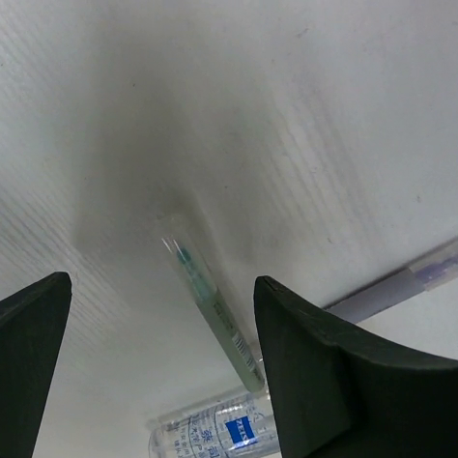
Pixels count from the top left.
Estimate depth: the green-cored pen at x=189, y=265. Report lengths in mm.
156
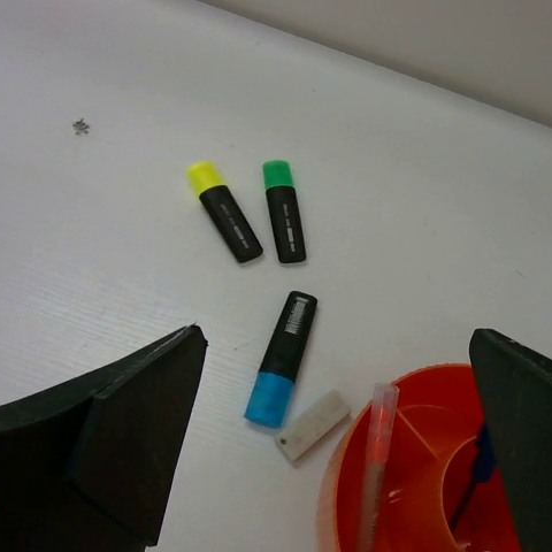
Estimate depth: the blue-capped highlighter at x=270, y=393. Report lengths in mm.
306
